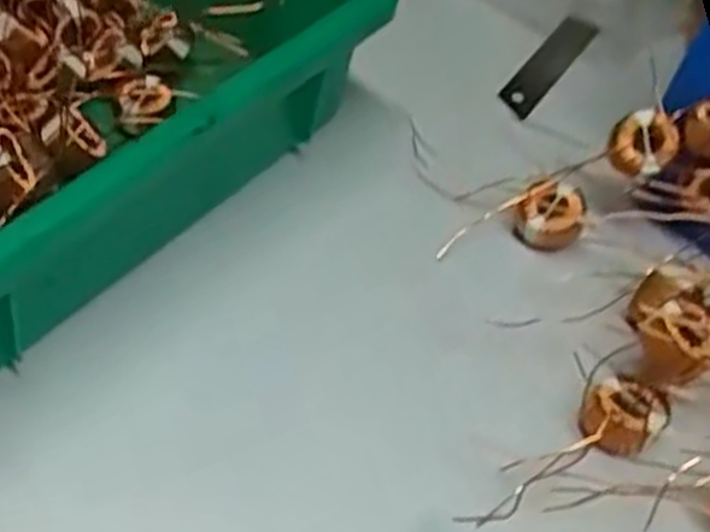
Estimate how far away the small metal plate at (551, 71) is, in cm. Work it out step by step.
Edge pixels: (587, 21), (508, 109)
Real size ≈ 5.4 cm
Size in the image = sqrt((587 - 508)^2 + (109 - 21)^2) = 118 px
Focal length ≈ 900 px
Depth = focal length * real size / size in the image = 900 * 5.4 / 118 = 41.2 cm
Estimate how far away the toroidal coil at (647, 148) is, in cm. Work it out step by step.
Edge pixels: (606, 144), (679, 144)
Real size ≈ 2.6 cm
Size in the image = 679 - 606 = 73 px
Depth = focal length * real size / size in the image = 900 * 2.6 / 73 = 32.1 cm
